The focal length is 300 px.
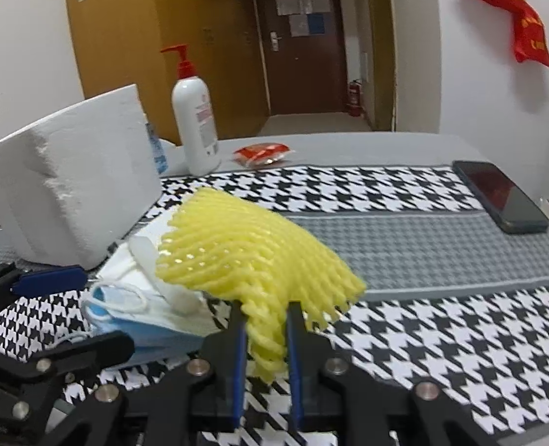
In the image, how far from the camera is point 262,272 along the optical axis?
0.370 ft

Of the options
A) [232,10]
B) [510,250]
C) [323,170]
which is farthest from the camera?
[232,10]

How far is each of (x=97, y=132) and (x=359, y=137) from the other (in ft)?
1.347

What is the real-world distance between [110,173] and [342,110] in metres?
3.777

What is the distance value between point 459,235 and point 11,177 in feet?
1.475

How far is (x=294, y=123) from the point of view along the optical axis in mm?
3356

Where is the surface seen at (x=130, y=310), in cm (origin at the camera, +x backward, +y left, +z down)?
(-15.0, 8.1, 4.9)

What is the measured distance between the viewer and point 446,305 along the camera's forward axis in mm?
189

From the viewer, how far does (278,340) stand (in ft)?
0.327

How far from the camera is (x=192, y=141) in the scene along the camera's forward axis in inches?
15.84

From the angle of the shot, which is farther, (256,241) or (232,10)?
(232,10)

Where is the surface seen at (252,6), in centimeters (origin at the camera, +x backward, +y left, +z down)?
(-289.5, 23.4, -259.4)

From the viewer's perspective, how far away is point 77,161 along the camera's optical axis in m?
0.238

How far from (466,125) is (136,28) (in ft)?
5.362

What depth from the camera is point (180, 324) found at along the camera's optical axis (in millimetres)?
167

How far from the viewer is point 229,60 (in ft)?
7.214

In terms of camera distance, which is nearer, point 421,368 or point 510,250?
point 421,368

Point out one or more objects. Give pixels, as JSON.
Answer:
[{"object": "yellow foam net", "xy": [260, 256]}]
